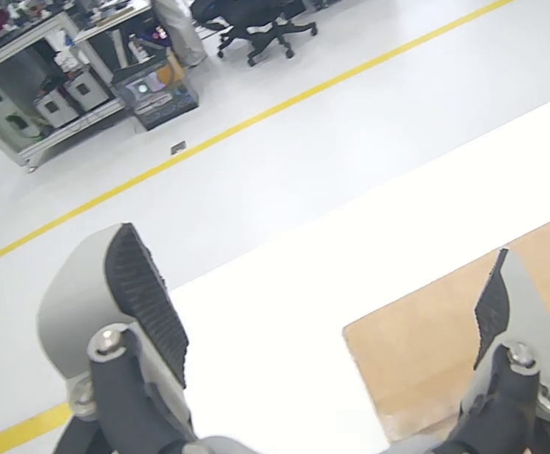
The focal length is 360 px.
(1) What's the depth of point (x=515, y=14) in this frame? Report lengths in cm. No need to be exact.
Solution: 197 centimeters
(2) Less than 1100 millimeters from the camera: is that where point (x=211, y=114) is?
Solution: No
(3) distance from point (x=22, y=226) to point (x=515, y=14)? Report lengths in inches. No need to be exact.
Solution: 139 inches
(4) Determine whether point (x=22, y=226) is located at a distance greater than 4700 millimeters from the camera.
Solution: No
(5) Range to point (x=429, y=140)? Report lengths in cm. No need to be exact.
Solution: 157 centimeters
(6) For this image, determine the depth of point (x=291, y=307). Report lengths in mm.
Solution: 584 millimeters
